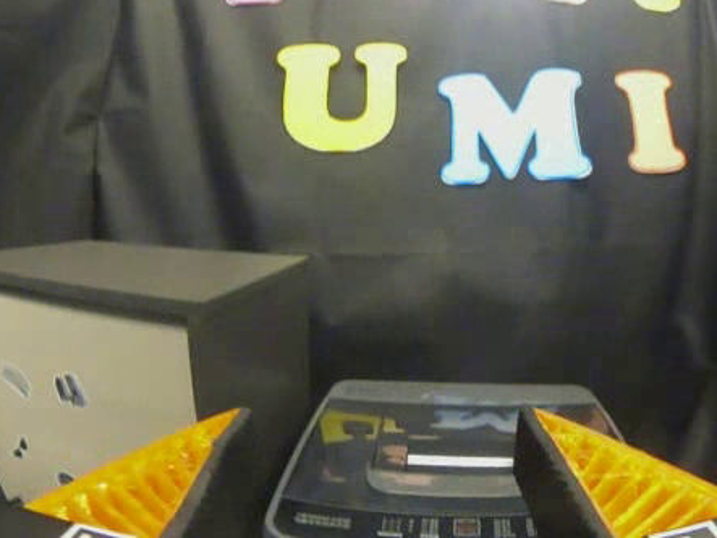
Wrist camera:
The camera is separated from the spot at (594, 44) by 44.8 in.
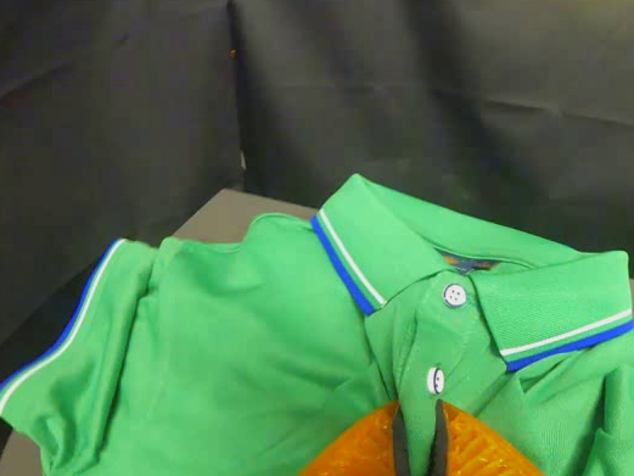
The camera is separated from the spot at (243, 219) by 10.8 in.
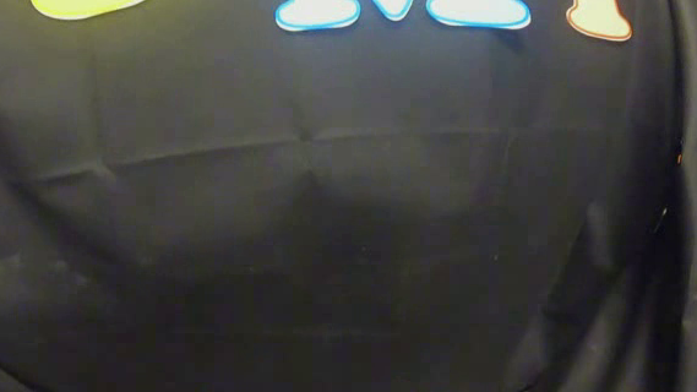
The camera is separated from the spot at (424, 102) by 22.2 in.
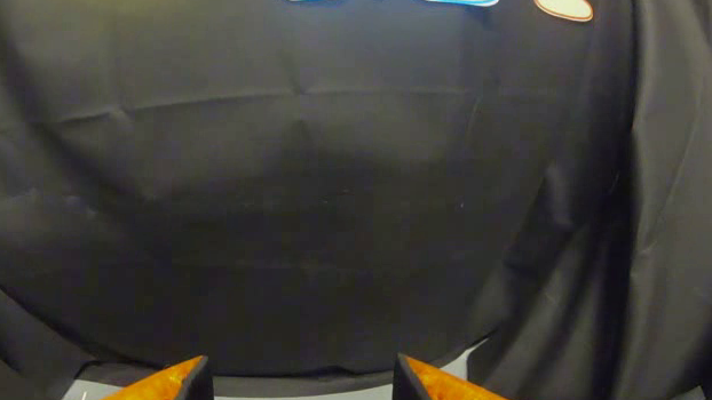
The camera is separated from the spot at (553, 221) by 35.0 in.
